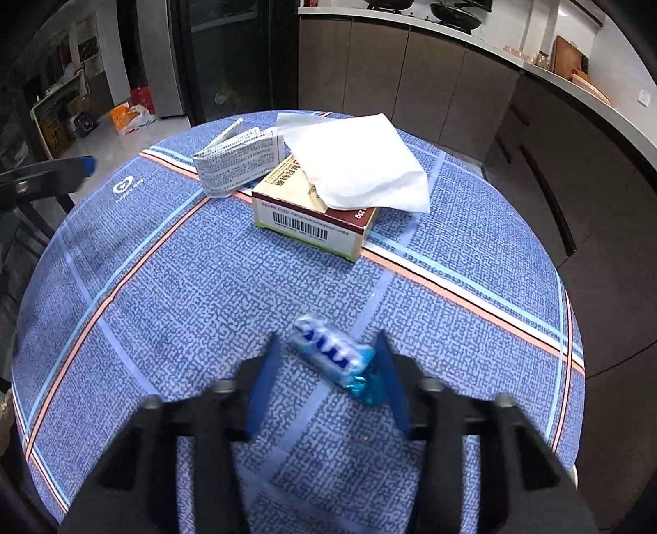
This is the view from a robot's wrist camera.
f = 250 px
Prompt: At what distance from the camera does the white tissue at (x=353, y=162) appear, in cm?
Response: 15.2 centimetres, roughly.

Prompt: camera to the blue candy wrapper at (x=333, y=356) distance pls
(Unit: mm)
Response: About 113 millimetres from the camera.

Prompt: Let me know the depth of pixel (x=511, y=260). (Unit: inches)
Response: 6.7 inches from the camera.

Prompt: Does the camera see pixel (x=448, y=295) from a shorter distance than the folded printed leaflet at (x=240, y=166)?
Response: Yes

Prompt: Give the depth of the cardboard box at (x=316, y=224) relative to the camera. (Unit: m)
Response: About 0.144 metres from the camera.

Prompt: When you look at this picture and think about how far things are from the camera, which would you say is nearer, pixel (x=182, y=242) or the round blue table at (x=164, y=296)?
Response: I'd say the round blue table at (x=164, y=296).

